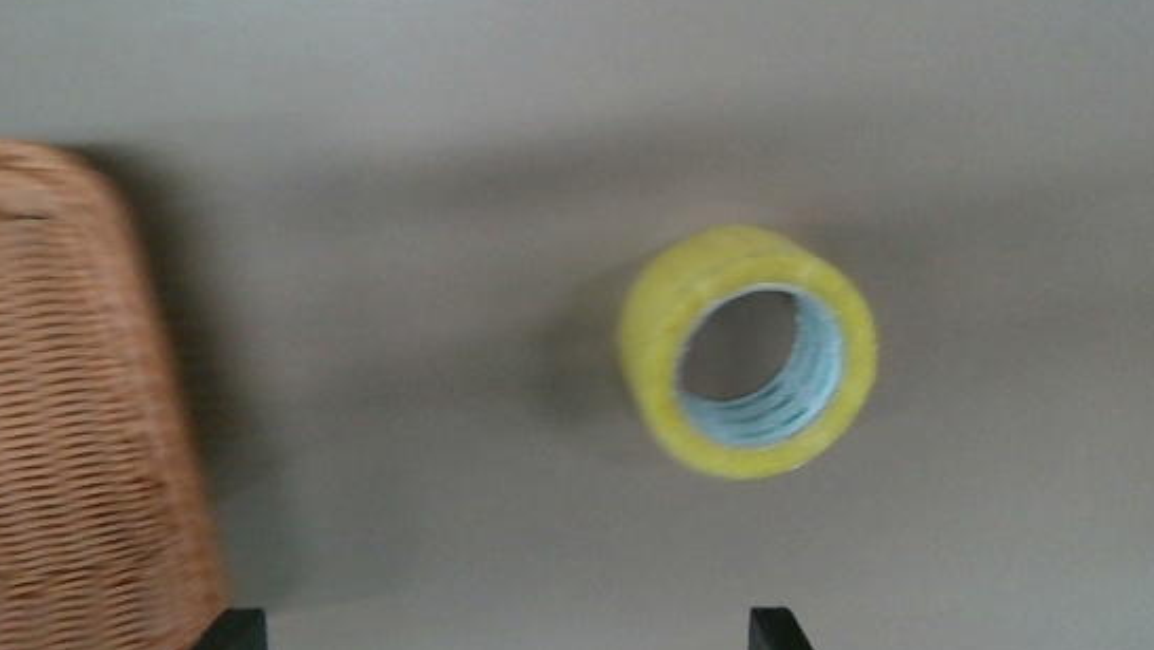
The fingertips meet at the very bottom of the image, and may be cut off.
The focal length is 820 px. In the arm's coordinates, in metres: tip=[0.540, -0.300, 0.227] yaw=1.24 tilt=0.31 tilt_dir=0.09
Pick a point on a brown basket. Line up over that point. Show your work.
Brown basket: at (51, 570)
Going straight down, the gripper lands at: (471, 271)
Gap right in the image ≈ -0.208 m
Gap up in the image ≈ -0.132 m
Image right, in the arm's axes = (cos(yaw), sin(yaw)) = (cos(1.24), sin(1.24)) = (0.325, 0.946)
Image up, in the arm's axes = (-sin(yaw), cos(yaw)) = (-0.946, 0.325)
Move = gap right * image right + gap up * image up = -0.208 * (0.325, 0.946) + (-0.132) * (-0.946, 0.325) = (0.057, -0.240) m
Target = tip + move = (0.540, -0.300) + (0.057, -0.240) = (0.597, -0.540) m
Length of the move = sqrt(0.057^2 + (-0.240)^2) = 0.247 m
Lined up to begin with (within 0.02 m)? 0.247 >= 0.02, so no
